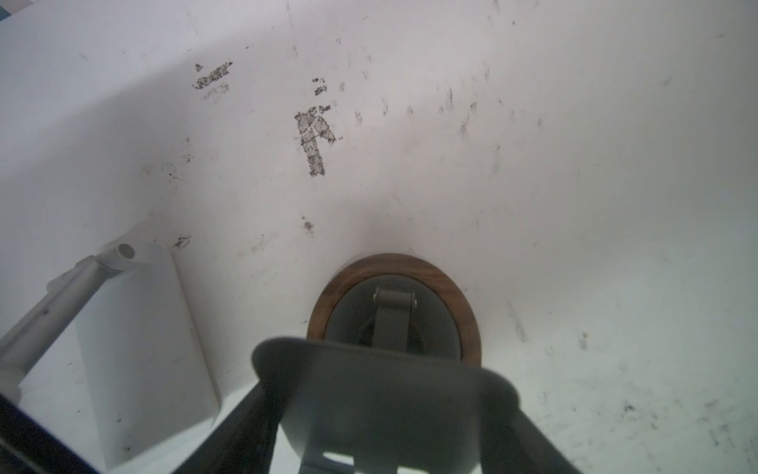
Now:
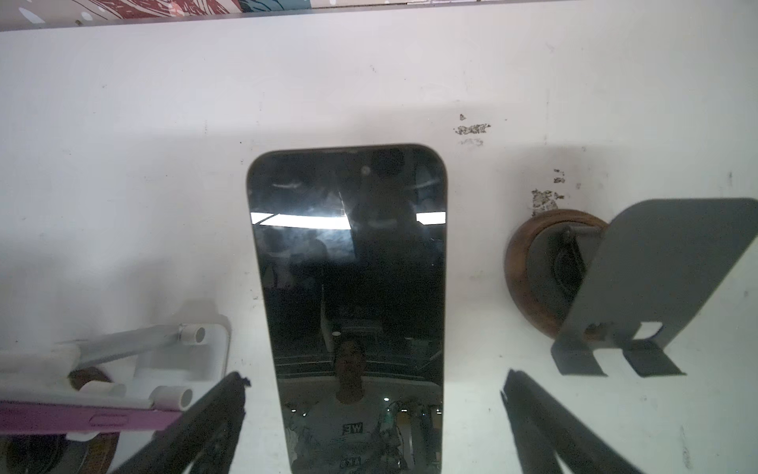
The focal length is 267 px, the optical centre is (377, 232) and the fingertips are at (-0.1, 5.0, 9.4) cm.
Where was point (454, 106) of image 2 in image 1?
[187, 58]
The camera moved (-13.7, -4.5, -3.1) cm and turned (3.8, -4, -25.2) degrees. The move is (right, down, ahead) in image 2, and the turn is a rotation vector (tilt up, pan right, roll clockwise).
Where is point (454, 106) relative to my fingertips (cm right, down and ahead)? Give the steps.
In image 1: (187, 58)
Lens distortion: small
With the camera's turn undone = (187, 58) rotated by (-3.8, 4, 25.2) degrees = (301, 33)
Disparity in x = 301 − 454 = -153 px
Pixels from centre = 301 − 377 = -76 px
Depth = (focal length × move right − pixels from centre × move ahead) ÷ disparity = (267 × (-13.7) − (-76) × (-3.1)) ÷ (-153) = (-3657.9 − 235.6) ÷ (-153) = -3893.5 ÷ (-153) = 25.4 cm
Right of the camera ≈ 7.3 cm
Down from the camera ≈ -11.3 cm
Offset = (right, down, depth) − fingertips = (7.3, -11.3, 25.4) − (-0.1, 5.0, 9.4) = (7.4, -16.3, 16.0) cm
If I closed now, would that point be between the fingertips? no
